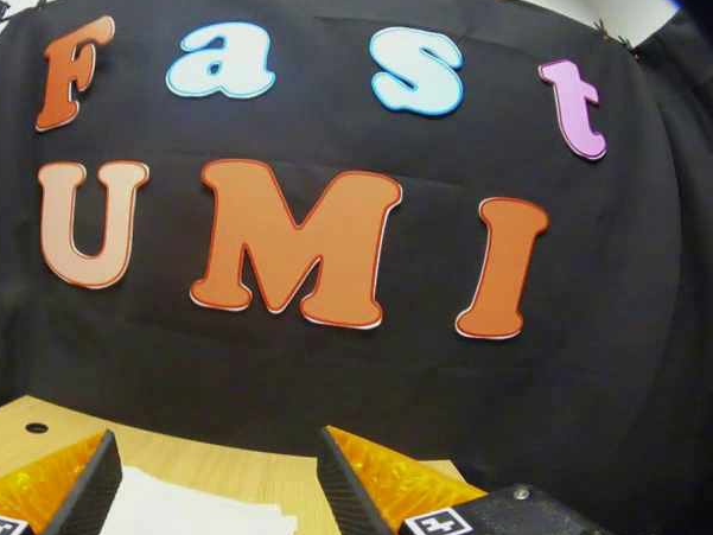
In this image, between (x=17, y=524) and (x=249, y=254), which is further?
(x=249, y=254)

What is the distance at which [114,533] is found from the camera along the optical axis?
319 millimetres

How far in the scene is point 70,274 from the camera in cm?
61.9

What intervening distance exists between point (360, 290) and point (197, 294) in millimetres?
303

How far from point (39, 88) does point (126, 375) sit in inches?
32.38

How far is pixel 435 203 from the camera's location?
0.715 meters

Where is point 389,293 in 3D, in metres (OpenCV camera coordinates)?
(0.064, 0.054, 0.713)

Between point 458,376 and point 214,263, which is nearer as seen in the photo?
point 214,263

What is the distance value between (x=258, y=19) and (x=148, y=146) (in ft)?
1.340

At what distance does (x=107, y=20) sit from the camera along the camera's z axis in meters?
0.575

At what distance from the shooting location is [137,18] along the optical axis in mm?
592

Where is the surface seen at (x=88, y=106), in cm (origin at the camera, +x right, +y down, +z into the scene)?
(-53.1, -41.0, 59.0)

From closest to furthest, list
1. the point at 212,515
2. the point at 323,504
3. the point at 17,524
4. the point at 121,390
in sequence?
the point at 17,524, the point at 212,515, the point at 323,504, the point at 121,390

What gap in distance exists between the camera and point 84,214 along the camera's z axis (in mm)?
609

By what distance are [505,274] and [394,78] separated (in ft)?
1.599

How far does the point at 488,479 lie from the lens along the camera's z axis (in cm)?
81.2

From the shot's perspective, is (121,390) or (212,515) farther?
(121,390)

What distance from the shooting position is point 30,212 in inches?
23.38

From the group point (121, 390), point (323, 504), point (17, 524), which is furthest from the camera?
point (121, 390)

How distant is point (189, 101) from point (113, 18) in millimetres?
375

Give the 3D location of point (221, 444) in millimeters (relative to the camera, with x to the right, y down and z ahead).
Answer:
(-265, 446, 716)

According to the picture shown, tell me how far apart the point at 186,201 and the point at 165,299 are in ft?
0.723

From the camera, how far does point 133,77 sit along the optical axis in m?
0.605
